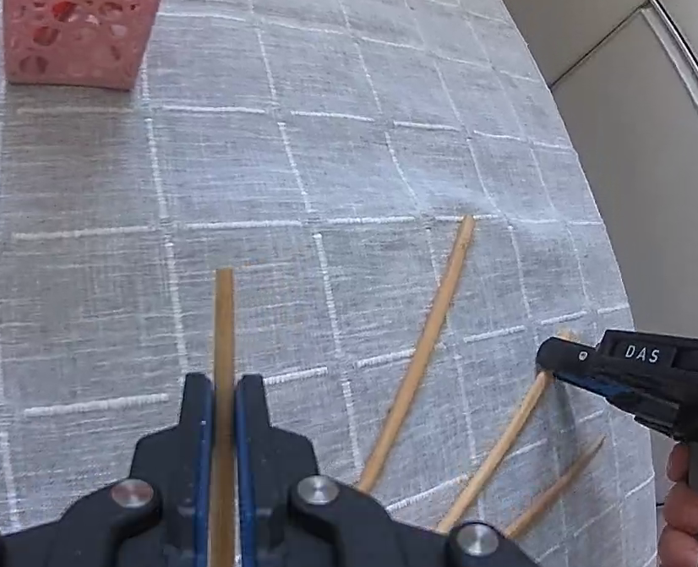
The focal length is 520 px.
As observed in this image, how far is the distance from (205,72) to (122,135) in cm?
6.4

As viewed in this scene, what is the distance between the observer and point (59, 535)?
58 millimetres

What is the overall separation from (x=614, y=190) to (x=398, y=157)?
61.6cm

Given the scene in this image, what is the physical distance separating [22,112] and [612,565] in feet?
1.481

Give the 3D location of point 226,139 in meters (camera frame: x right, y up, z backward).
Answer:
(-0.058, 0.070, -0.239)

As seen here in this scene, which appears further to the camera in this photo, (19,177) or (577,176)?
(577,176)

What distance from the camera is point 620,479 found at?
0.321 meters

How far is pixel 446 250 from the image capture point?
0.288 m

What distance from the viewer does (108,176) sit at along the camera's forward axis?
20.0 centimetres

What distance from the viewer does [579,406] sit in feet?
1.024

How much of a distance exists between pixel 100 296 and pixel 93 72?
0.107m

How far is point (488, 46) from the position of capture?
40.3cm

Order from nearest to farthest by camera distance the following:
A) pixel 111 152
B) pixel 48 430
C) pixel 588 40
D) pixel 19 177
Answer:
pixel 48 430 → pixel 19 177 → pixel 111 152 → pixel 588 40

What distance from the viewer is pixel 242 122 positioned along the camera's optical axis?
0.814 feet

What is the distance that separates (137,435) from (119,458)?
0.036ft

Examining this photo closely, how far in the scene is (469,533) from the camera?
0.070 metres

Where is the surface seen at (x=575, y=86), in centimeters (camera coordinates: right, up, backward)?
(41.2, 32.7, -79.8)

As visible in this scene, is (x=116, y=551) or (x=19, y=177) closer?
(x=116, y=551)

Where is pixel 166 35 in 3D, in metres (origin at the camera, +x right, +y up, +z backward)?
(-0.093, 0.134, -0.243)

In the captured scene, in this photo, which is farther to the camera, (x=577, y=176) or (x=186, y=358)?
(x=577, y=176)

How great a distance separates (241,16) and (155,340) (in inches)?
7.95

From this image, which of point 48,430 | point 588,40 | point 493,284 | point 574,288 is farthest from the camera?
point 588,40

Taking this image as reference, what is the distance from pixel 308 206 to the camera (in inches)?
9.78
